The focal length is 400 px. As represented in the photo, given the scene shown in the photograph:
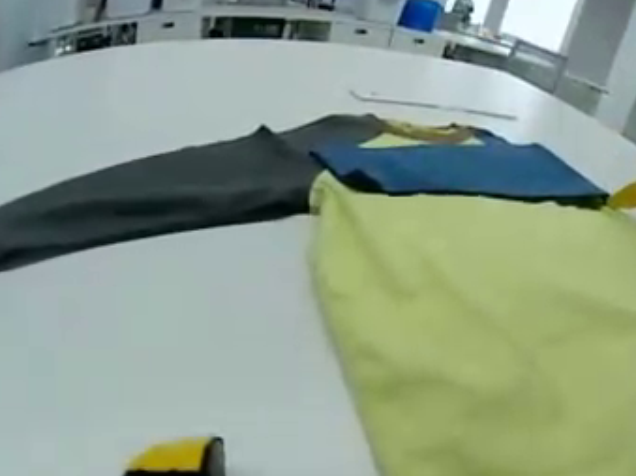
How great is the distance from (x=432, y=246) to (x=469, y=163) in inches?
6.38

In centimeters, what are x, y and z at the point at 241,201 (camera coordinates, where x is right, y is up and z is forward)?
(-5.4, 2.6, 27.3)

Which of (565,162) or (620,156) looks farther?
(620,156)

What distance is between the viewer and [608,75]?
319.1 centimetres

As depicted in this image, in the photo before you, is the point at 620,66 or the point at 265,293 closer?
the point at 265,293

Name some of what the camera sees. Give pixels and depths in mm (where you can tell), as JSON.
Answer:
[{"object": "table", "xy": [62, 343]}, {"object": "garment", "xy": [513, 315], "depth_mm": 200}]

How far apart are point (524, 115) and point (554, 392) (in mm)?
662

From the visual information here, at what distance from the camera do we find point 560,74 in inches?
92.91

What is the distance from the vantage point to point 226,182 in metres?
0.296

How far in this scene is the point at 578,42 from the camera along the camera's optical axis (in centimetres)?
351.9

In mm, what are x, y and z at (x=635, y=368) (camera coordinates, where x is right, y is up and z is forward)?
(180, -75, 166)

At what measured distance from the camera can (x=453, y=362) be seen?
0.171m

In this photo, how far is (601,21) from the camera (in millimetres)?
3151

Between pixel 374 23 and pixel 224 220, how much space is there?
2.449 metres

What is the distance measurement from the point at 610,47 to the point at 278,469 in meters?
4.825

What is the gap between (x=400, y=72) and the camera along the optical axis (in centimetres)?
78.1

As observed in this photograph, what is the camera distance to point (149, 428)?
138 mm

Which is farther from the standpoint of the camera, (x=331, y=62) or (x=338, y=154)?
(x=331, y=62)
